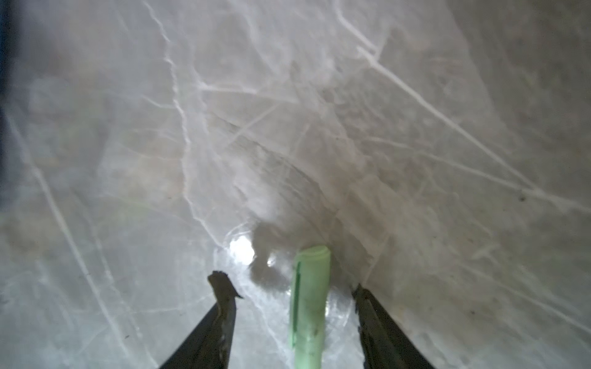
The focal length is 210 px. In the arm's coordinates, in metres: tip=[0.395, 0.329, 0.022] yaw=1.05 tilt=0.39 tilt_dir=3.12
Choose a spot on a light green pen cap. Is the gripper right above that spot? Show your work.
Light green pen cap: pixel (312, 259)
Spot straight below the gripper: (294, 295)
Offset right in the image ≈ 0.008 m
Offset up in the image ≈ 0.018 m
Image right, in the arm's axes = (cos(yaw), sin(yaw)) = (cos(1.05), sin(1.05)) = (0.498, 0.867)
Image up, in the arm's axes = (-sin(yaw), cos(yaw)) = (-0.867, 0.498)
Move = offset right × image right + offset up × image up = 0.008 × (0.498, 0.867) + 0.018 × (-0.867, 0.498) = (-0.012, 0.016) m
Target = tip + move = (0.395, 0.329) + (-0.012, 0.016) = (0.383, 0.345) m
Distance to move = √((-0.012)² + 0.016²) = 0.02000 m
Lined up (within 0.02 m)? 0.02000 ≥ 0.02, so no
